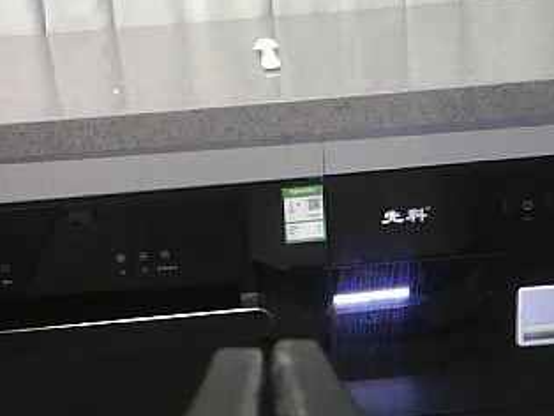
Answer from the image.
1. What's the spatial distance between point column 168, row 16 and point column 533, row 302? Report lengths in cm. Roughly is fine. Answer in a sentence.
The segment joining point column 168, row 16 and point column 533, row 302 has a length of 81 cm.
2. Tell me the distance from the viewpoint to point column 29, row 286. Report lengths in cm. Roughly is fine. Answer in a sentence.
From the viewpoint of this photo, point column 29, row 286 is 97 cm away.
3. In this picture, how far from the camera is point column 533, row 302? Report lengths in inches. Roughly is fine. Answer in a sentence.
Along the camera's viewing axis, point column 533, row 302 is 40 in out.
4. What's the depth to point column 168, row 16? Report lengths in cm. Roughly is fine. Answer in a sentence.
Point column 168, row 16 sits 151 cm from the camera.
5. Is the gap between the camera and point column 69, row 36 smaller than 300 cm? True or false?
True
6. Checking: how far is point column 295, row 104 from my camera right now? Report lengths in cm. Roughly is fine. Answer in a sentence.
The estimated depth of point column 295, row 104 from the camera is 91 cm.
